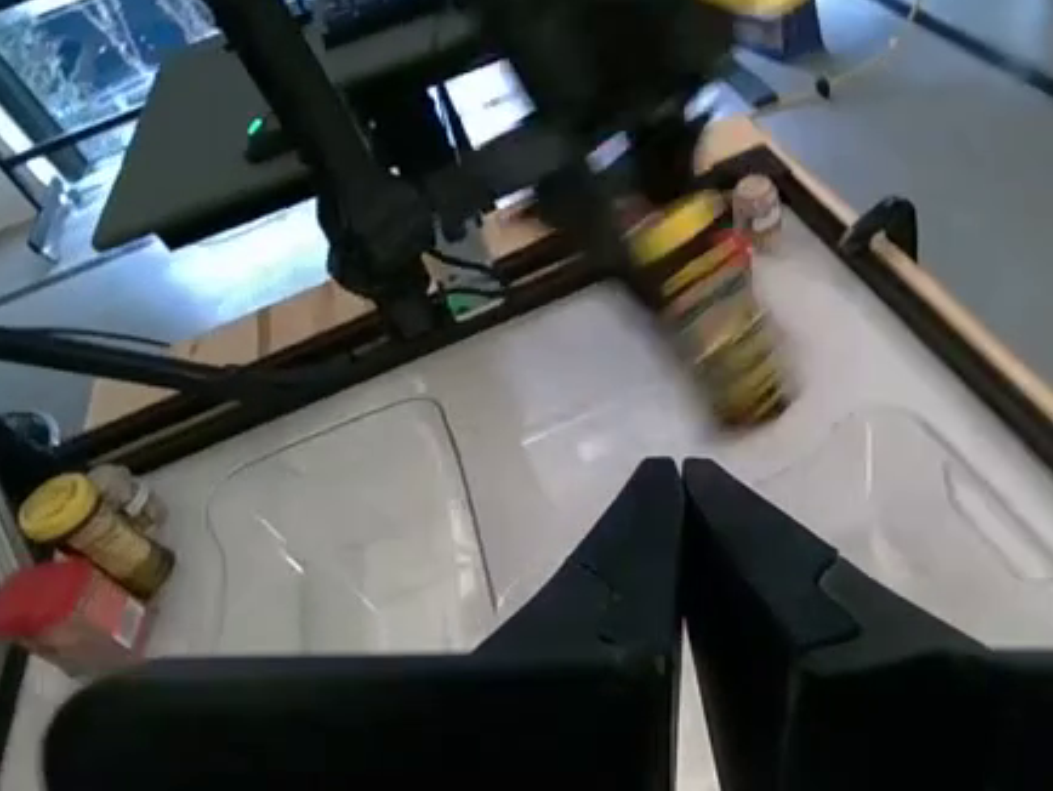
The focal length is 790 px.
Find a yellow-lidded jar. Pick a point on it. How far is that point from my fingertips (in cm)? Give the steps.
Where the fingertips would meet: pixel (686, 489), depth ≈ 10.9 cm
Yellow-lidded jar: pixel (66, 515), depth ≈ 54.7 cm
Forward = object depth - fingertip depth = 54.7 - 10.9 = 43.8 cm
Right of the fingertips ≈ -39.2 cm
Down from the fingertips ≈ 9.4 cm
Distance = √(forward² + right² + down²) = √(43.8² + (-39.2)² + 9.4²) = 59.5 cm
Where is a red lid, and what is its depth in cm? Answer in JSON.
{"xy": [40, 595], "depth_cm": 53.5}
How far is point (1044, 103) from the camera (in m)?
2.20
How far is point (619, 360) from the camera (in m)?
0.67
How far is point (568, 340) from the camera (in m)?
0.70
